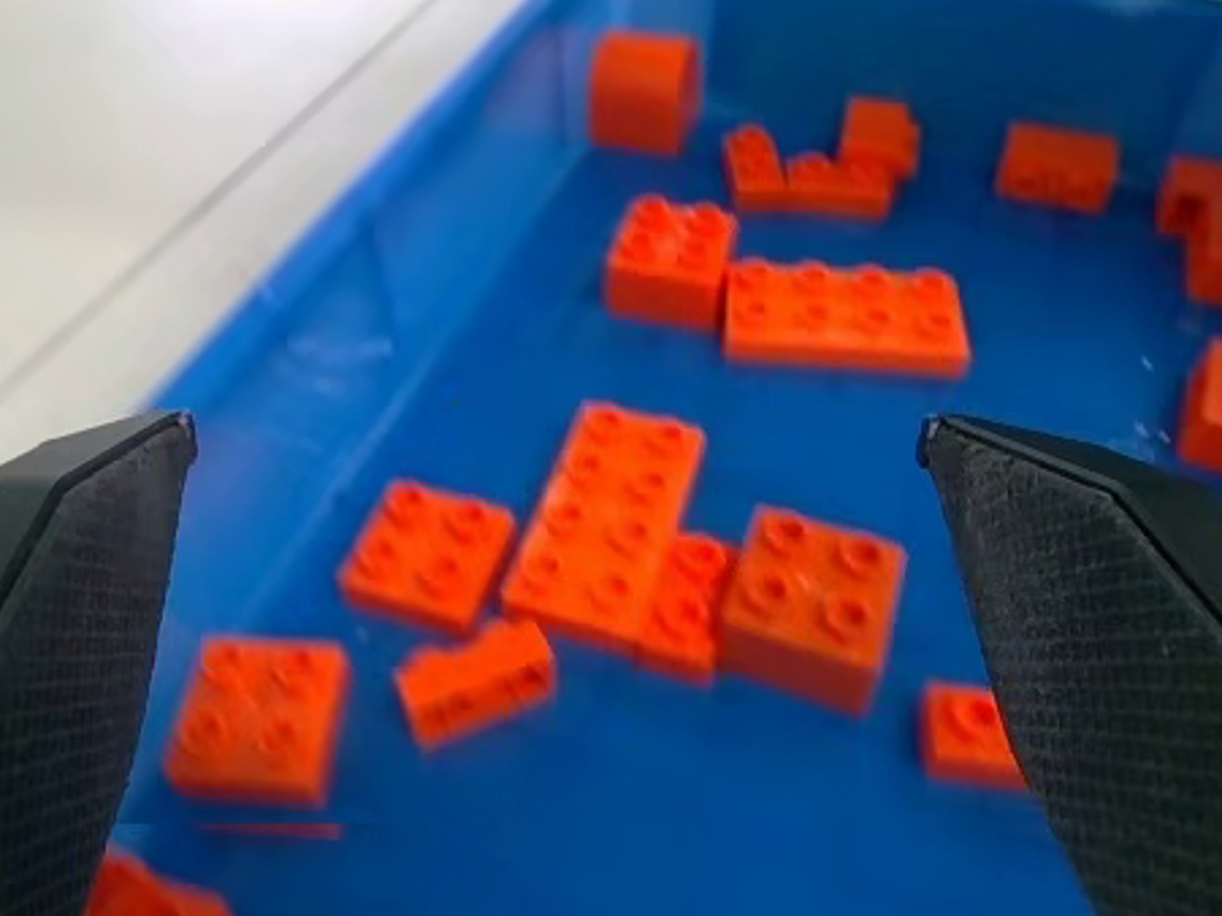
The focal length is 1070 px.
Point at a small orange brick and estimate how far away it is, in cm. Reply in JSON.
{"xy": [456, 689], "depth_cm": 20.4}
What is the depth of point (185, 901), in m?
0.183
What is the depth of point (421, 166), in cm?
26.3
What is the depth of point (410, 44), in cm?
42.8
